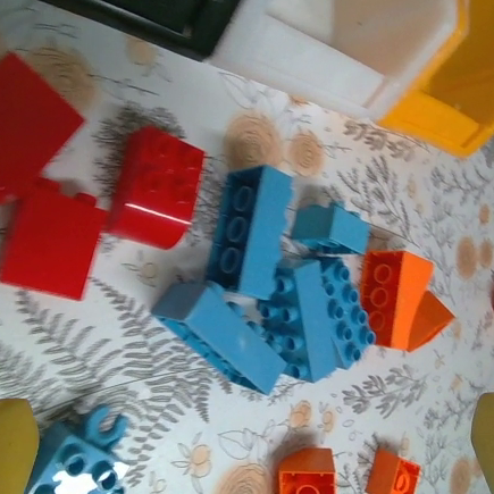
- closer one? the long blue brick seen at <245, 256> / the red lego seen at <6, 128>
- The red lego is closer.
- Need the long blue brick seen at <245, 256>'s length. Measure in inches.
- I'd put the long blue brick seen at <245, 256> at 2.4 in.
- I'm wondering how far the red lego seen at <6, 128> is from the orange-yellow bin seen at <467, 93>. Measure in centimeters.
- I'd say 32.4 cm.
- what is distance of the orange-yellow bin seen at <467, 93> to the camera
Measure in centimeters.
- That's 33.6 cm.
